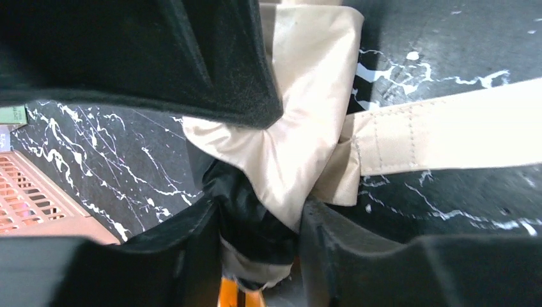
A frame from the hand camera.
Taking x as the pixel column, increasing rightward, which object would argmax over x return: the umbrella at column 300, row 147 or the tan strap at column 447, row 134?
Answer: the tan strap
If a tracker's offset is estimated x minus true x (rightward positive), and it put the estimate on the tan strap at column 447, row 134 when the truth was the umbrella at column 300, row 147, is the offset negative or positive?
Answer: positive
